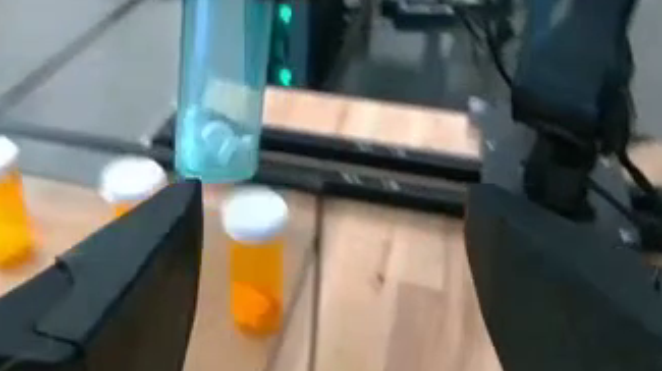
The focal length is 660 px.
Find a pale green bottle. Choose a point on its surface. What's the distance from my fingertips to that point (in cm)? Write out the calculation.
Where the fingertips would meet: at (348, 214), depth ~ 11.0 cm
Pale green bottle: at (218, 64), depth ~ 15.9 cm
Ahead = object depth - fingertip depth = 15.9 - 11.0 = 4.9 cm
Right of the fingertips ~ -2.7 cm
Down from the fingertips ~ -2.7 cm
Straight-line distance = sqrt(ahead**2 + right**2 + down**2) = sqrt(4.9**2 + (-2.7)**2 + (-2.7)**2) = 6.2 cm
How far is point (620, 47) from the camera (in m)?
0.49
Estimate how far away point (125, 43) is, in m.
2.92
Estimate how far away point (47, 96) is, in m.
2.49
